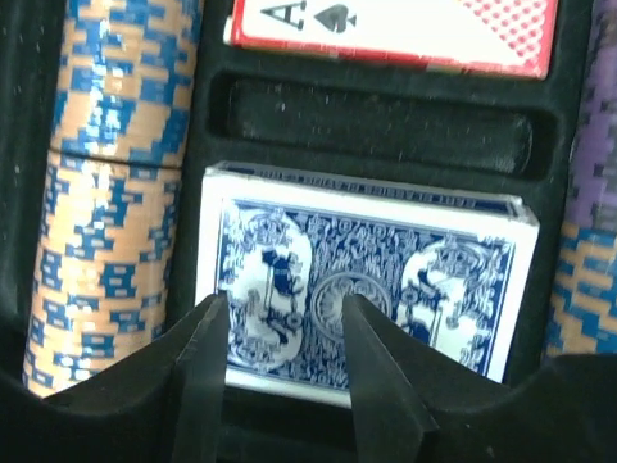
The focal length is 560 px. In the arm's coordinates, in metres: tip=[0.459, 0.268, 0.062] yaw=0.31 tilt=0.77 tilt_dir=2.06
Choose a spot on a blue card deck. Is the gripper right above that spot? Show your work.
Blue card deck: pixel (313, 237)
Going straight down, the gripper lands at: (293, 292)
Offset right in the picture ≈ 0.006 m
Offset up in the picture ≈ 0.016 m
Picture right, in the arm's axes = (cos(yaw), sin(yaw)) = (cos(0.31), sin(0.31)) = (0.952, 0.305)
Picture up, in the arm's axes = (-sin(yaw), cos(yaw)) = (-0.305, 0.952)
Move = offset right × picture right + offset up × picture up = 0.006 × (0.952, 0.305) + 0.016 × (-0.305, 0.952) = (0.001, 0.017) m
New position = tip + move = (0.459, 0.268) + (0.001, 0.017) = (0.460, 0.285) m
Length of the move = √(0.001² + 0.017²) = 0.017 m
Lined up (within 0.02 m)? 0.017 < 0.02, so yes
